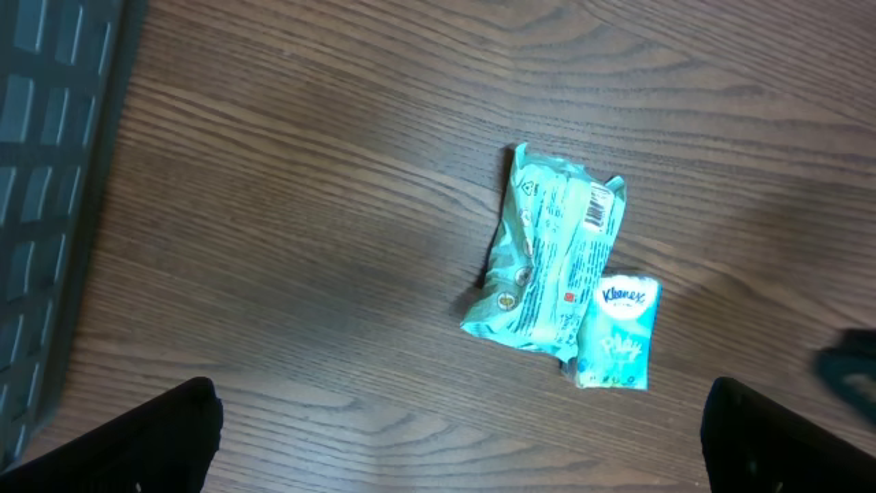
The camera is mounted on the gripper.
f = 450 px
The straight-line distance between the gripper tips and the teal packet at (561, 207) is 8 inches.
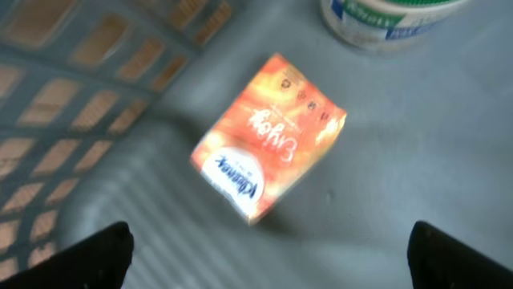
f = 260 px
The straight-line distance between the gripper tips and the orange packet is 2 inches.
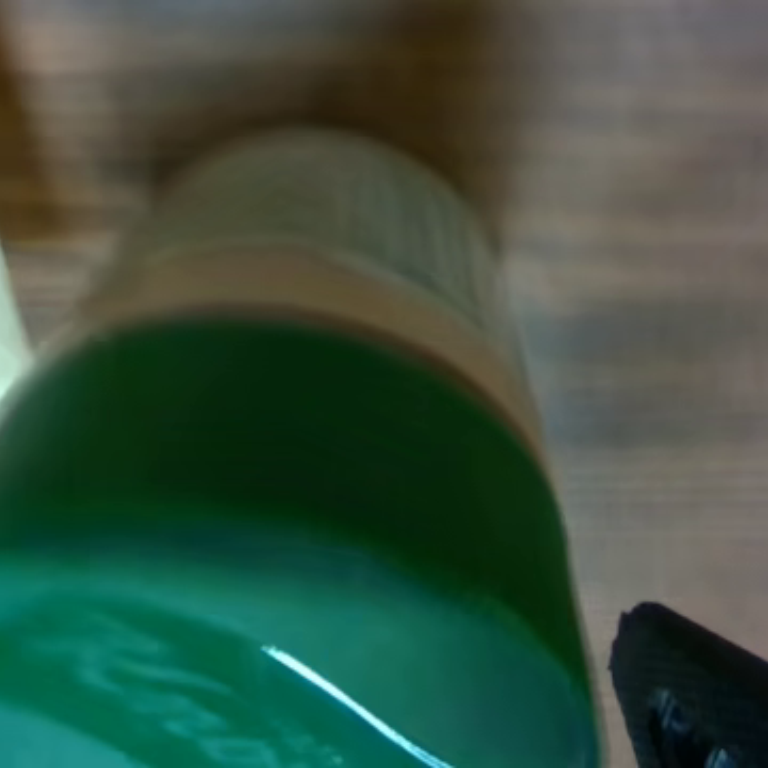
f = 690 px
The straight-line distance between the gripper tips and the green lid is 2 inches.
